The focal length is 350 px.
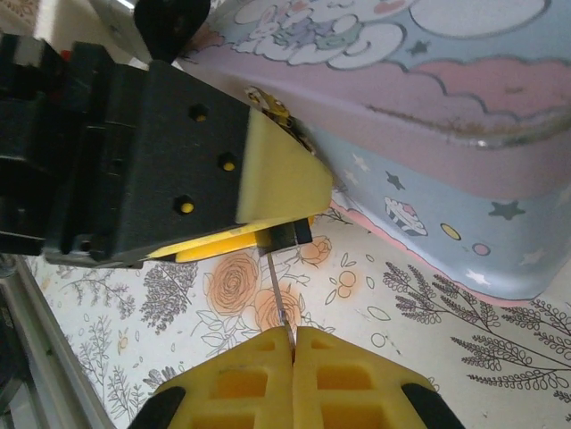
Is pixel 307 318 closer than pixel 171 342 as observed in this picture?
Yes

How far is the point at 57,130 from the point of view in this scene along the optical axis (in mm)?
93

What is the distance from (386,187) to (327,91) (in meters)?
0.03

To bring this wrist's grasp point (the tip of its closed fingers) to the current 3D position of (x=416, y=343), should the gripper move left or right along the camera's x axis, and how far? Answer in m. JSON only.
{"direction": "right", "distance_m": 0.051}

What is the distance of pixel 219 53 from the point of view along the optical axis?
13.0 centimetres

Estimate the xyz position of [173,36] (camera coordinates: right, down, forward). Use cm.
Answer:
(-4.9, -7.5, 14.6)

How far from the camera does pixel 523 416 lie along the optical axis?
0.11 m

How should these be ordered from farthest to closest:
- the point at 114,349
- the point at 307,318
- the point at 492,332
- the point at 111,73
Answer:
the point at 114,349
the point at 307,318
the point at 492,332
the point at 111,73

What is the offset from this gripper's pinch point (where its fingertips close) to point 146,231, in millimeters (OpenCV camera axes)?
(-40, -31, 1)

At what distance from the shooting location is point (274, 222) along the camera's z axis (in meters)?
0.11

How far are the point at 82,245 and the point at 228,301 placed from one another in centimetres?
11.8

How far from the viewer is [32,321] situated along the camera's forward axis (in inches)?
13.23

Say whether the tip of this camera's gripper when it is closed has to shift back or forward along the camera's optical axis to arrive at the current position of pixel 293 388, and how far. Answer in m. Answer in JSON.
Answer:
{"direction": "back", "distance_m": 0.030}

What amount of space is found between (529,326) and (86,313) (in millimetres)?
306

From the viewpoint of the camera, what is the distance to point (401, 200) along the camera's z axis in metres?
0.10

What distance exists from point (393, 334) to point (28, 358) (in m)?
0.33

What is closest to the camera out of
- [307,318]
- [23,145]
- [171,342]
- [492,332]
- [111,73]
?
[23,145]

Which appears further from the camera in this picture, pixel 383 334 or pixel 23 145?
pixel 383 334

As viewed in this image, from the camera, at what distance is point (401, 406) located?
0.06 meters

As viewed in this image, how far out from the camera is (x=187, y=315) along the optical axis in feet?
0.72

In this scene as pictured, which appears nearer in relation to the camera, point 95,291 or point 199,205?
point 199,205

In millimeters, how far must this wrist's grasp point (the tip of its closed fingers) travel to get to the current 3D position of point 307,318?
82

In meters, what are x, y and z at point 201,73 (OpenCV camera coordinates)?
(-0.034, -0.055, 0.137)

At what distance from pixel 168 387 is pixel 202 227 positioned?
0.141 ft

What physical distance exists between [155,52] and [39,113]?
0.07 m

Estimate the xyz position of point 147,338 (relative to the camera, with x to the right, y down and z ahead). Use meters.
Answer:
(-0.094, 0.083, 0.232)

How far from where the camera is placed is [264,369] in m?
0.07
